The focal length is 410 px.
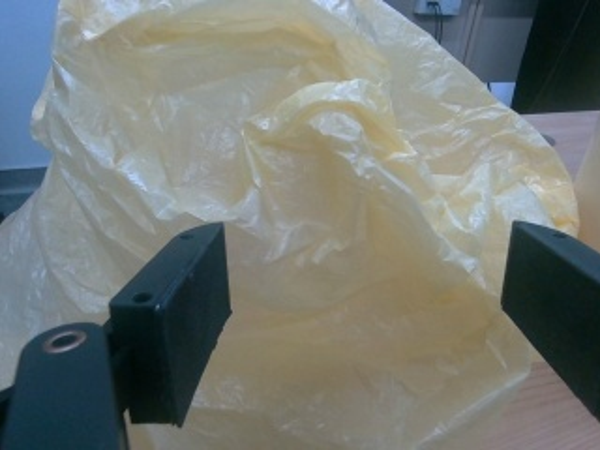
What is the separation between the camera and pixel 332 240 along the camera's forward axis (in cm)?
11.8

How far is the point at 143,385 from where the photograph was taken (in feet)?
0.22

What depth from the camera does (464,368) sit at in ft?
0.45

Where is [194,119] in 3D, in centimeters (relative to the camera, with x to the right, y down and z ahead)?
(-3.9, -3.9, 15.2)

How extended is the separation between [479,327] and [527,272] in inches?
1.93

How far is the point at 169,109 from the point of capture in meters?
0.15

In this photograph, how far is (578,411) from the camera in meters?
0.23

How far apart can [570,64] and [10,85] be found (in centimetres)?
185.3

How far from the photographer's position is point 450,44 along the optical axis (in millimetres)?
1556

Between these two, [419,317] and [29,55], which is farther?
[29,55]

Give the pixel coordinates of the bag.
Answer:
[319, 188]

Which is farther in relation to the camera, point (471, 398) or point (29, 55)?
point (29, 55)

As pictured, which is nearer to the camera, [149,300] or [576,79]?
[149,300]

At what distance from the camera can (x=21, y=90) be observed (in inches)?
52.77

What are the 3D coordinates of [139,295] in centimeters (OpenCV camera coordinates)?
(-2.6, 1.2, 6.9)

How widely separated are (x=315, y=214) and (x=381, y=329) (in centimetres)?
4.5

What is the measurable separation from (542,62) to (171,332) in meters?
1.70

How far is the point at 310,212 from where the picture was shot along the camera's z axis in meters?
0.12
